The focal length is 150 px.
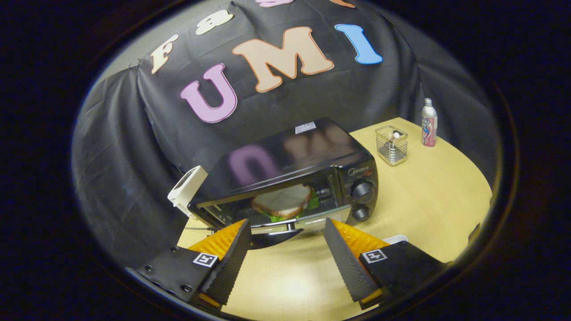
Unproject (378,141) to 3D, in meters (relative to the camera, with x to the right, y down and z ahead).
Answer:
(0.299, -0.095, 0.415)

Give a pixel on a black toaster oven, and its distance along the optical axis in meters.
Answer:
(308,151), 0.234 meters

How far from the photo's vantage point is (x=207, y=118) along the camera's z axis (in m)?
0.619

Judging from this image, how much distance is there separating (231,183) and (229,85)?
559 millimetres

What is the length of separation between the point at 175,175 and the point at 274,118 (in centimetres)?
73.9

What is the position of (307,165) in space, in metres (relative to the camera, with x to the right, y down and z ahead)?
(0.025, -0.002, 0.199)

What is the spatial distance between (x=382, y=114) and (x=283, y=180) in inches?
28.25

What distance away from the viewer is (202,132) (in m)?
0.661

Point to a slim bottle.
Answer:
[429,122]

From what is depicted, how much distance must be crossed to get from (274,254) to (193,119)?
77.4 centimetres

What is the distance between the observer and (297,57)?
446 millimetres

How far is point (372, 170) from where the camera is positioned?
0.595 ft

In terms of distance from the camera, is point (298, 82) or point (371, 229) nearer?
point (371, 229)

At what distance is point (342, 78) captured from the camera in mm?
503

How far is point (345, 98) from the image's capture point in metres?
0.564

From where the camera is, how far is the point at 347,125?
652mm

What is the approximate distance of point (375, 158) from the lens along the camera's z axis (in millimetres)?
445

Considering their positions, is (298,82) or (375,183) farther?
(298,82)

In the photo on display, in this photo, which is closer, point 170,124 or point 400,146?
point 400,146

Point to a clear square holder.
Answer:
(391,144)
